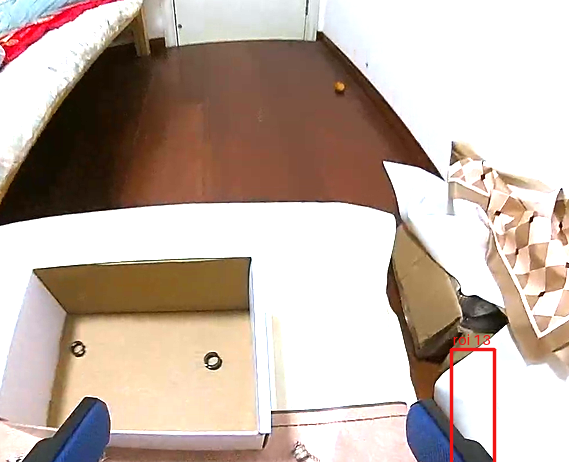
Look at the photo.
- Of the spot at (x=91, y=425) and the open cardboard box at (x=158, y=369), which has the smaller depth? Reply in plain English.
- The spot at (x=91, y=425) is the nearer one.
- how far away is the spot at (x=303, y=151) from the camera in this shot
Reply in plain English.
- Maybe 123.5 centimeters.
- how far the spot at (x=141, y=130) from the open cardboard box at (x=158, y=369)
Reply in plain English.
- Straight line: 123.7 centimeters.
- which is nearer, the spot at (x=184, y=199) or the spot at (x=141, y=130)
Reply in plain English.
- Should be the spot at (x=184, y=199).
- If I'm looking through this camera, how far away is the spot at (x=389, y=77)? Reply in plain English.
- The depth is 136.2 centimeters.
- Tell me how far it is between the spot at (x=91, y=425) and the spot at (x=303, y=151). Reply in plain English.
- 121.1 centimeters
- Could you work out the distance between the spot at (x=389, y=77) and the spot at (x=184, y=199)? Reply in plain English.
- That's roughly 97.5 centimeters.
